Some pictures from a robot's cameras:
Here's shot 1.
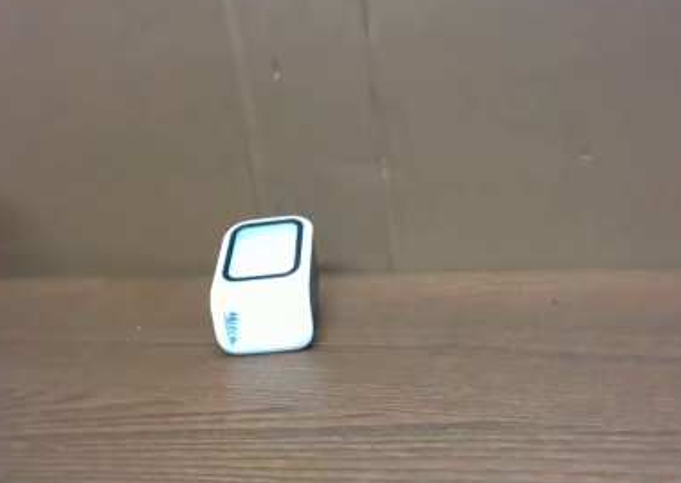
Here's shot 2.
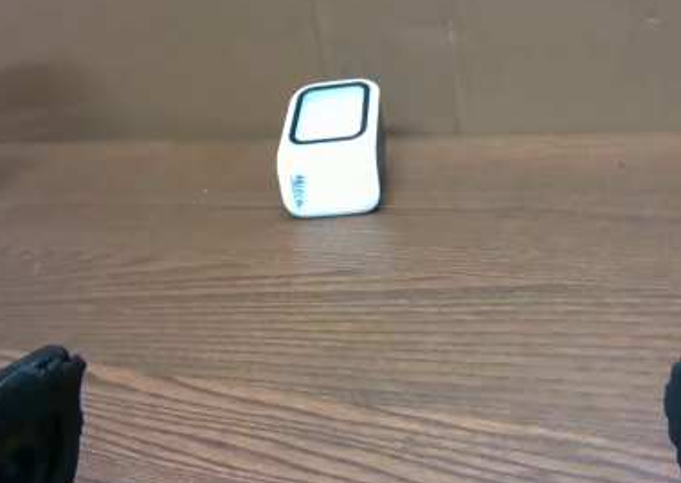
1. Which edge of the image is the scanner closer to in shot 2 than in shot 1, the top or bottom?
top
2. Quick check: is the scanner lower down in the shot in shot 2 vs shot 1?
no
